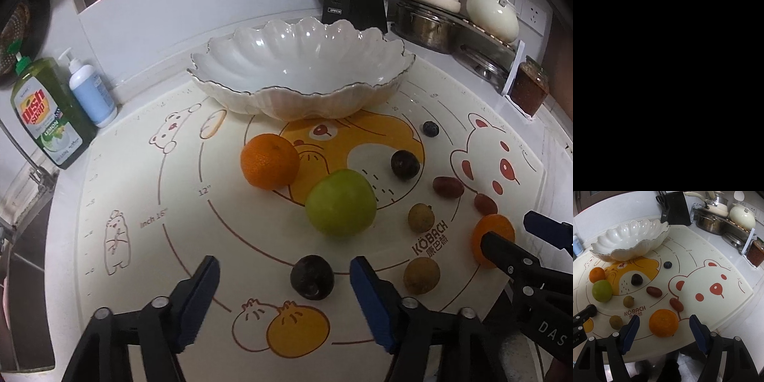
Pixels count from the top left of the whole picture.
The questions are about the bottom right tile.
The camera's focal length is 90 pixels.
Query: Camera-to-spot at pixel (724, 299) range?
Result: 18.2 cm
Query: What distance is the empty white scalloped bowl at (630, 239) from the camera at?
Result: 31.3 cm
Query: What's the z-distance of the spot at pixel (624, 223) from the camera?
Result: 37.9 cm
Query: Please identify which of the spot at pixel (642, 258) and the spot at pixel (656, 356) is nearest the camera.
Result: the spot at pixel (656, 356)
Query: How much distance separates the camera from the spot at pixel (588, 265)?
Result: 24.2 cm
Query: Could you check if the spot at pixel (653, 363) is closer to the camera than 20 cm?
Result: yes
